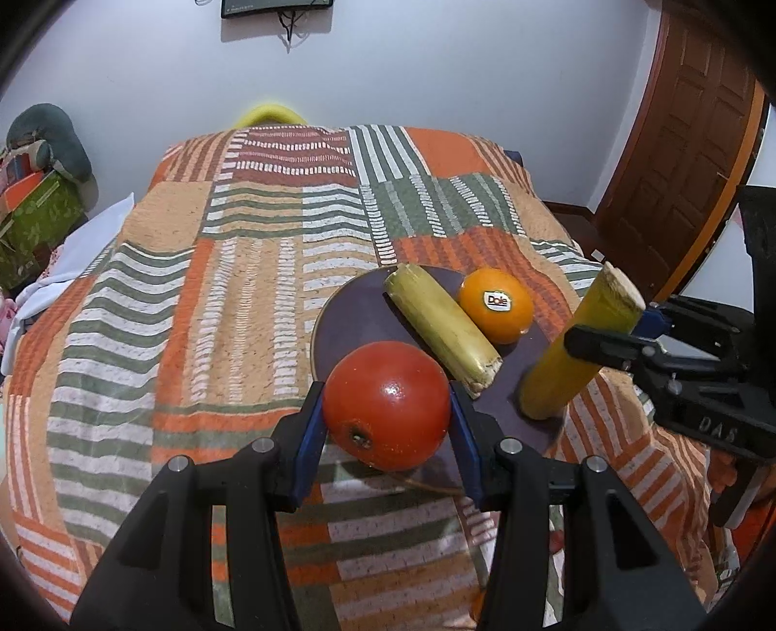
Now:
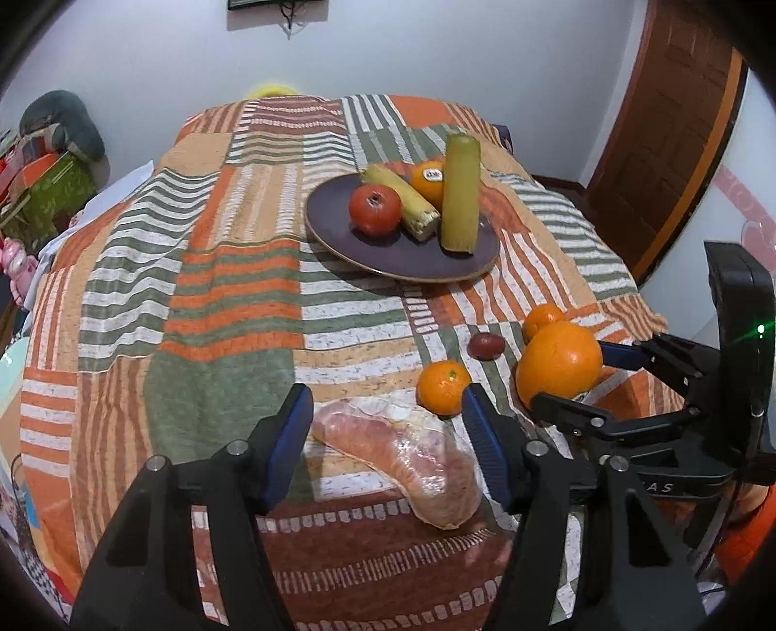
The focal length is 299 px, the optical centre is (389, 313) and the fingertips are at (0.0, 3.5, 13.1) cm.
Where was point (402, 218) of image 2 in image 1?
[454, 378]
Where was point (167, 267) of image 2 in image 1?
[135, 437]
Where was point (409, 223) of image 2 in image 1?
[463, 380]
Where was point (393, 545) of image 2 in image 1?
out of view
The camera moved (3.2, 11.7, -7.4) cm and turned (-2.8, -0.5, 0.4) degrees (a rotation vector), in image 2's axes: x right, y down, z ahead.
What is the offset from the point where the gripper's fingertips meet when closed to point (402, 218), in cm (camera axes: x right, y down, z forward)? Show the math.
In image 1: (454, 378)
Lens distortion: small
Corrected for the turn = (454, 378) rotated by (2.8, 0.5, -0.4) degrees = (457, 362)
Shift in y = 362 - 218 = 144 px
Pixels from centre = 362 - 313 = 49 px
Depth = (focal length * move down - pixels from centre * move ahead) / shift = (299 * 11.7 - 49 * (-7.4)) / 144 = (3498.3 - (-362.6)) / 144 = 3860.9 / 144 = 26.8 cm
Right of the camera ~ 1.3 cm
Down from the camera ~ -8.8 cm
From the fingertips = (right, down, depth) - fingertips = (1.3, -8.8, 26.8) - (0.0, 3.5, 13.1) = (1.3, -12.3, 13.7) cm
Between the fingers? no
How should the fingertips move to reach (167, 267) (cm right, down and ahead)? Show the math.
In image 1: (135, 437)
Lens distortion: too large to triangulate
Depth by eye ~ 21.1 cm
Right of the camera ~ -19.8 cm
Down from the camera ~ -4.1 cm
From the fingertips = (right, down, depth) - fingertips = (-19.8, -4.1, 21.1) - (0.0, 3.5, 13.1) = (-19.8, -7.6, 8.0) cm
Between the fingers? no
